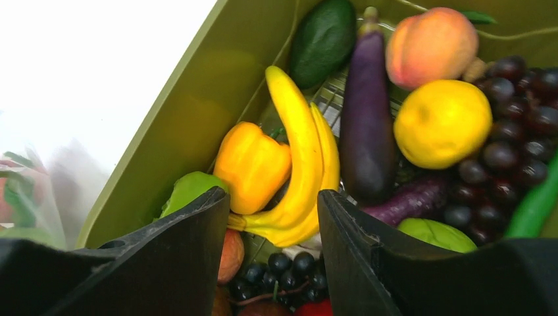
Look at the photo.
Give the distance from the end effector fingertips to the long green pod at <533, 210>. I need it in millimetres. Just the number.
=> 192
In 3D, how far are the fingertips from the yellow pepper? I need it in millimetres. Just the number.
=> 111
